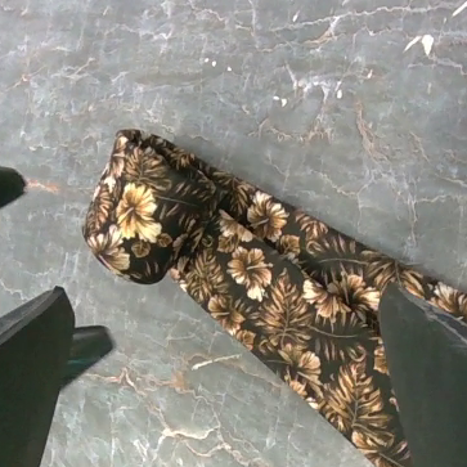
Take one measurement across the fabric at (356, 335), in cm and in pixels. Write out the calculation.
Physical size: about 6.8 cm
Endpoints: (319, 410), (395, 260)
Size in pixels = sqrt((395 - 319)^2 + (410 - 260)^2) = 168 px
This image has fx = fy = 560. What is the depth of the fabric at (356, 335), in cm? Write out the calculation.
Depth = focal length * physical size / size in pixels = 560 * 6.8 / 168 = 22.7 cm
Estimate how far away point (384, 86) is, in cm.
23.4
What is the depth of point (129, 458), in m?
0.308
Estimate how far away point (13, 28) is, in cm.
50.3
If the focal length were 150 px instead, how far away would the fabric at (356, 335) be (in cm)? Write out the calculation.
Depth = focal length * physical size / size in pixels = 150 * 6.8 / 168 = 6.1 cm
